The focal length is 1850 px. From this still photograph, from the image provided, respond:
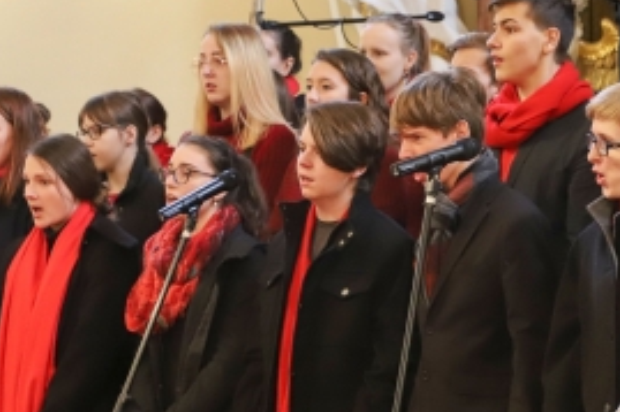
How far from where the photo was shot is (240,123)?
568cm

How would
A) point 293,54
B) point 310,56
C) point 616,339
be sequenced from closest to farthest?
1. point 616,339
2. point 293,54
3. point 310,56

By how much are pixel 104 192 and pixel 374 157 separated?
1007 mm

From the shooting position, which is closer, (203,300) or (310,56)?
(203,300)

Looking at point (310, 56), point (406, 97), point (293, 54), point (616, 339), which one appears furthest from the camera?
point (310, 56)

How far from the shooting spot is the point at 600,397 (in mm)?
3823

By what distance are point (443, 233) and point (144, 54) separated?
7.69m

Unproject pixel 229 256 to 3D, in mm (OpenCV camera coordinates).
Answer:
(-217, 137, 5002)

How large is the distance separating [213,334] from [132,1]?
7152 mm

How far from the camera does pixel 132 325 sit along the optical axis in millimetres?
5073

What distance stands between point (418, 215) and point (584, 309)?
1.36 meters

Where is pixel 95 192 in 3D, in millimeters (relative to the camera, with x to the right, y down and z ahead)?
(-608, -39, 5299)

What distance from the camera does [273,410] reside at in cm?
475

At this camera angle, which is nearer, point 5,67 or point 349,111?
point 349,111

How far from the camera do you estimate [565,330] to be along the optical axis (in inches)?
157

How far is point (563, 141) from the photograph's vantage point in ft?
15.2

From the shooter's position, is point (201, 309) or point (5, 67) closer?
point (201, 309)

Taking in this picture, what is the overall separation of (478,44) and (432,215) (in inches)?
79.8

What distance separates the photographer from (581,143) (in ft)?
15.1

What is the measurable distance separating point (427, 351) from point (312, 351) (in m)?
0.43

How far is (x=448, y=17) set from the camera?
33.1 ft

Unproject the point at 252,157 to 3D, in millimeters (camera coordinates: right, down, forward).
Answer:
(-173, -146, 5601)

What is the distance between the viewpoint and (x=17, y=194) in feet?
18.6
